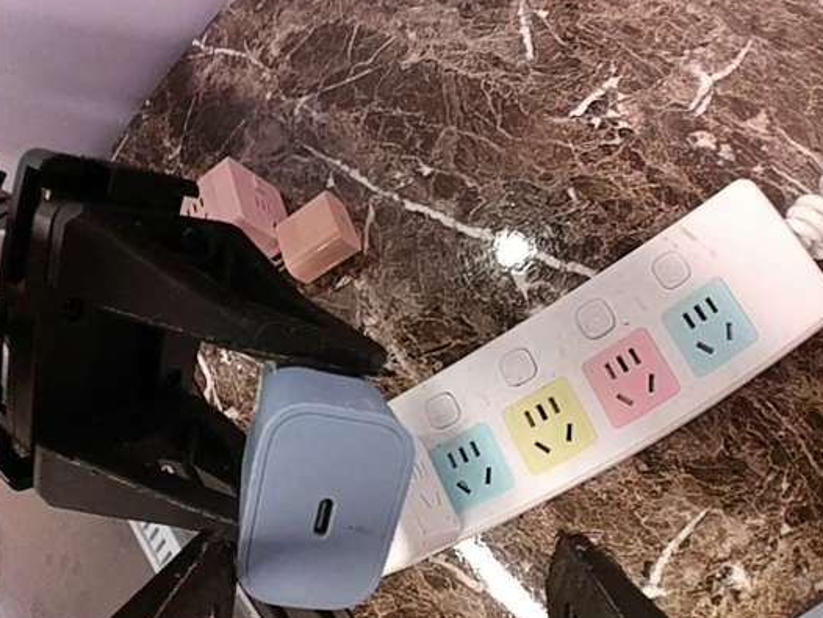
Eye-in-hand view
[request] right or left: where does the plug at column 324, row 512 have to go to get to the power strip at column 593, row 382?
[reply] Right
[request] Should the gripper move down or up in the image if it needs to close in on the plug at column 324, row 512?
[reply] Up
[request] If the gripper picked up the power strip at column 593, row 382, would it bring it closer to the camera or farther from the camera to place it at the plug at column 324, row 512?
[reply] Closer
